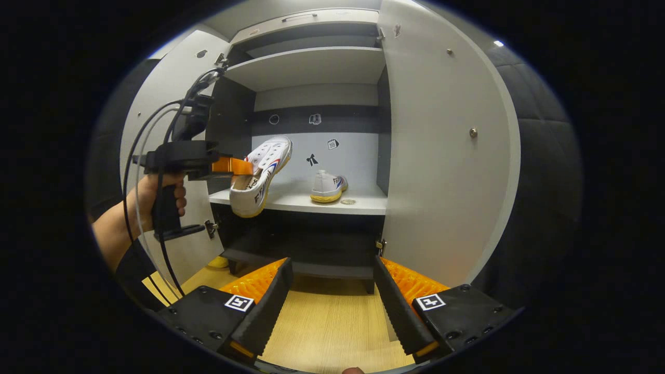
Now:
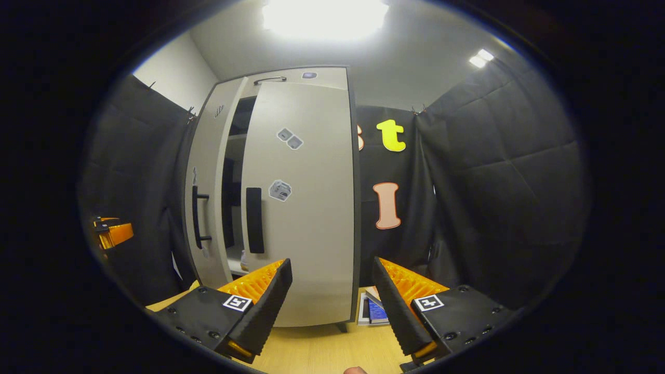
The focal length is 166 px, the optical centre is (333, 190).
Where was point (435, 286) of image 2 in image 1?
on the gripper
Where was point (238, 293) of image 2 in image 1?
on the gripper
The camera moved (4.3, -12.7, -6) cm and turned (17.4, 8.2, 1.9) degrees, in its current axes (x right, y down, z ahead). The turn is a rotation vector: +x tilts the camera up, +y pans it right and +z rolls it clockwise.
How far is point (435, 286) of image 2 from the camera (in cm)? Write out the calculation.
In image 1: it moves with the camera, so can't triangulate
Depth: about 7.8 cm
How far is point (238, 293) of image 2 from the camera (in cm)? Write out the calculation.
In image 1: it moves with the camera, so can't triangulate
Depth: about 7.4 cm
